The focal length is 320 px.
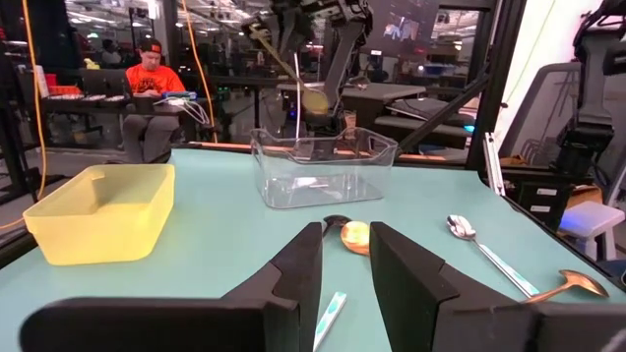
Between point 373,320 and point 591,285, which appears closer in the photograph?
point 373,320

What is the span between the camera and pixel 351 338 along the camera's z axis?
0.292 metres

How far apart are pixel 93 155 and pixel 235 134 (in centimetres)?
151.4

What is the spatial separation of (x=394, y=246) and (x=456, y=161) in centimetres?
78.3

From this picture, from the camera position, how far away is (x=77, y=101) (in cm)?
191.4

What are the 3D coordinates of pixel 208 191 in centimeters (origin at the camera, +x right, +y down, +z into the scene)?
(-19.4, 2.8, 59.2)

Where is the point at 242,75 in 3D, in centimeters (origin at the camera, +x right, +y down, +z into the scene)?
(-75.4, -108.1, 342.9)

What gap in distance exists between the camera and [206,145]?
85.6 centimetres

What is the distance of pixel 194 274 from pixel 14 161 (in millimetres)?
2937

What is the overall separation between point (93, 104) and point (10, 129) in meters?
0.956

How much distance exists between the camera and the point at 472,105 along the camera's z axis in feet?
2.305

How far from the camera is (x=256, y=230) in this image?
469 mm

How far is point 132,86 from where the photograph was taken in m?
2.136

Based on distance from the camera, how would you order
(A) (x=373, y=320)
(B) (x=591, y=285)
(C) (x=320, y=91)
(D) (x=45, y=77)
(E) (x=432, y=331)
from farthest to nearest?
(D) (x=45, y=77), (C) (x=320, y=91), (B) (x=591, y=285), (A) (x=373, y=320), (E) (x=432, y=331)

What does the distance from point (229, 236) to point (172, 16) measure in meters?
3.250

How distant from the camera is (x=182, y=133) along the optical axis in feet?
7.409

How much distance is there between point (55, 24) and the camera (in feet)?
9.606

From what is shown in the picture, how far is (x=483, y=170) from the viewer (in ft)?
2.437

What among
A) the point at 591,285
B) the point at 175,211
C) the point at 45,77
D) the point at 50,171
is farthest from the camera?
the point at 50,171

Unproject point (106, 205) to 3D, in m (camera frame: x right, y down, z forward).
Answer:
(-0.329, 0.048, 0.506)

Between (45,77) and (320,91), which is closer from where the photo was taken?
(320,91)

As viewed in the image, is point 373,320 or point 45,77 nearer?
point 373,320

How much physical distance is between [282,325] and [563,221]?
1.001 meters
